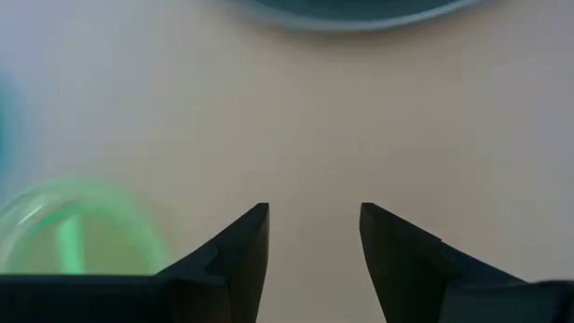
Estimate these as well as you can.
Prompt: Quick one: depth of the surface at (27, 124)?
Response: 0.21m

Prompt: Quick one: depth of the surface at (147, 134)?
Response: 0.19m

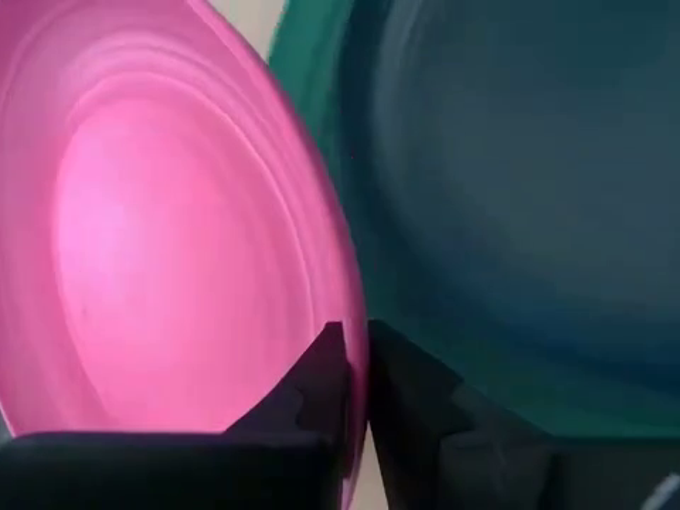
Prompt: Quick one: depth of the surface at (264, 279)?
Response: 0.13m

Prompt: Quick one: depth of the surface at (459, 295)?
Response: 0.14m

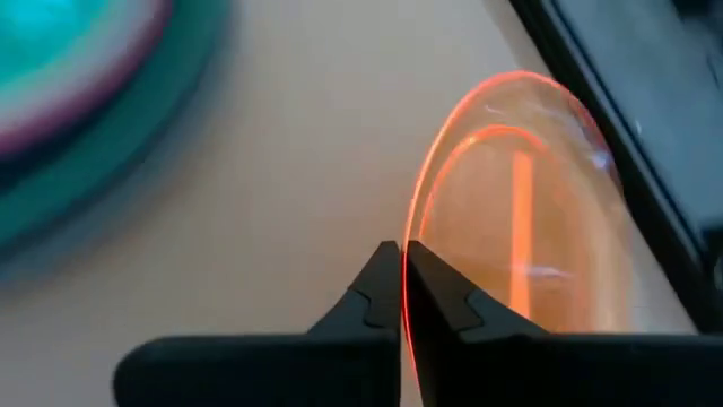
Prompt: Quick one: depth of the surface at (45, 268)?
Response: 0.12m

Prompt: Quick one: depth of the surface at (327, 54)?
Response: 0.18m

